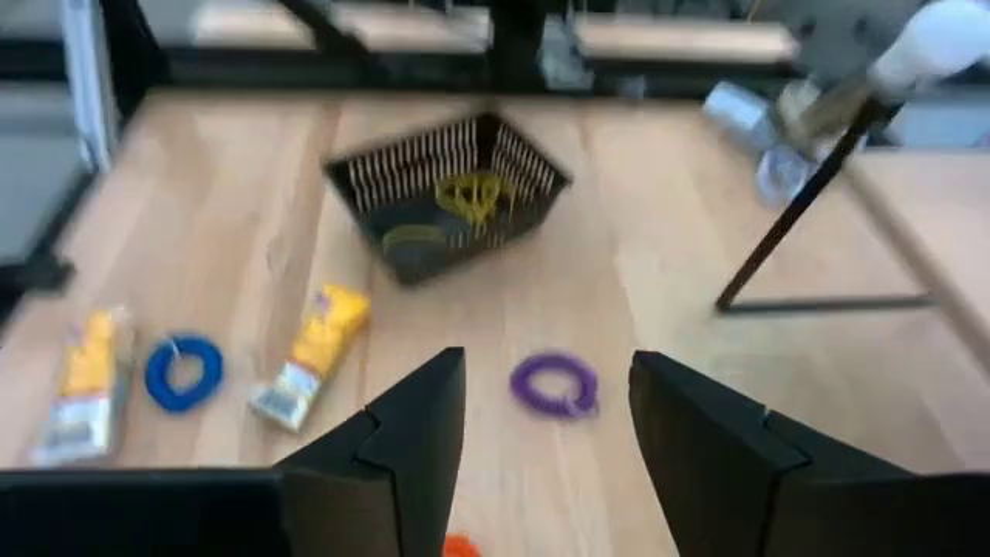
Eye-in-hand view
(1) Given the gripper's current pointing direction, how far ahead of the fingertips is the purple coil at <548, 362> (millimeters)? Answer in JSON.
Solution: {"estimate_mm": 194}
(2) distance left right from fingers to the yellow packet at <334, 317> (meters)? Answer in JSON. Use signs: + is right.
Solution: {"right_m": -0.112}
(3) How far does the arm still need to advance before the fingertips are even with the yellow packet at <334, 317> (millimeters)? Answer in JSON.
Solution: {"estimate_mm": 189}
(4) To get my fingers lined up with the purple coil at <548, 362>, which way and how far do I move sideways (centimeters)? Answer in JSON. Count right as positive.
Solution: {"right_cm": 2.2}
